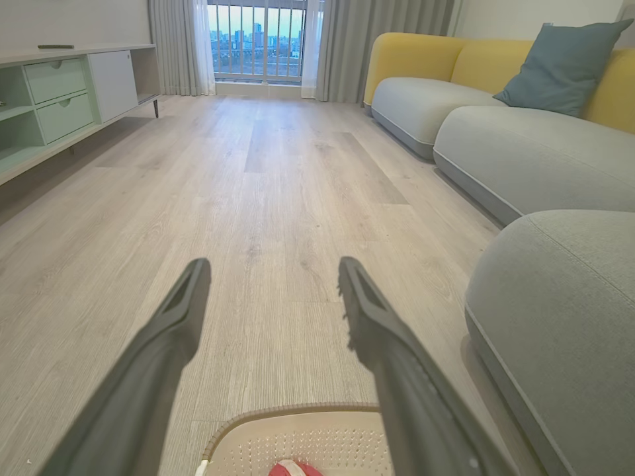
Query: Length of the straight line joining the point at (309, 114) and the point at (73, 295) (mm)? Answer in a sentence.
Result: Taking depth into account, the point at (309, 114) and the point at (73, 295) are 2436 mm apart.
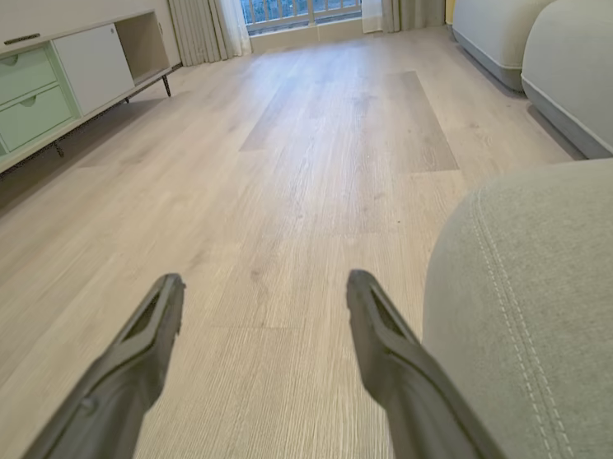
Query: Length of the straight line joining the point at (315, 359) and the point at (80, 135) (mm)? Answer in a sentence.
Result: Taking depth into account, the point at (315, 359) and the point at (80, 135) are 1991 mm apart.
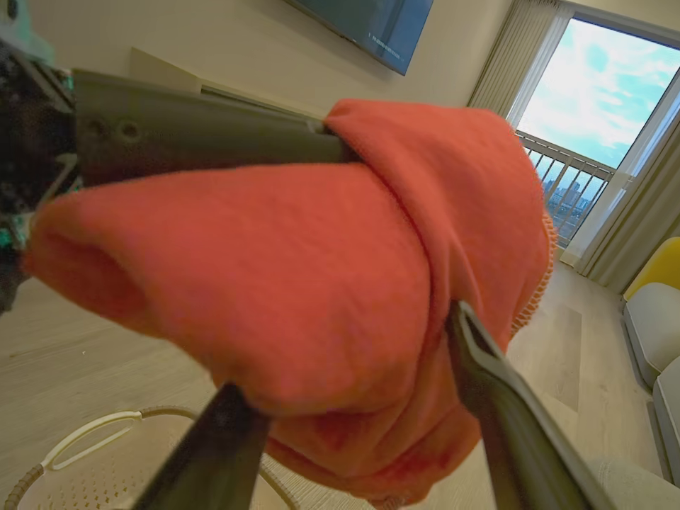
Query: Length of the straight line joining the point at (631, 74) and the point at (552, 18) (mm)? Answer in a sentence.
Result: Taking depth into account, the point at (631, 74) and the point at (552, 18) are 861 mm apart.
